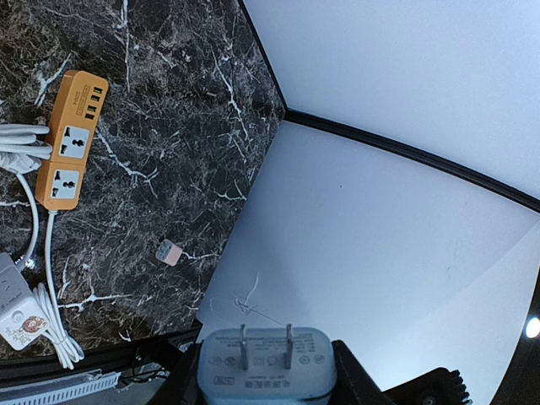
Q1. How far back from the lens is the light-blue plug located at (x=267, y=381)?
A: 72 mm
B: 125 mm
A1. A

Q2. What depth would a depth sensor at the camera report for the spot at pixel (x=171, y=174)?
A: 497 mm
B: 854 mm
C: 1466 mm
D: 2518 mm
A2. A

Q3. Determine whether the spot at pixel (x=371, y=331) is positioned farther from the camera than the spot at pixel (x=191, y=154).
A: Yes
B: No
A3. A

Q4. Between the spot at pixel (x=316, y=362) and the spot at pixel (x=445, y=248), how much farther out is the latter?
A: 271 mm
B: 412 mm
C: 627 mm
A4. C

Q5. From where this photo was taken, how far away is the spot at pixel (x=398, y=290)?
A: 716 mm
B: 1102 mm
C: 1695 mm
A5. A

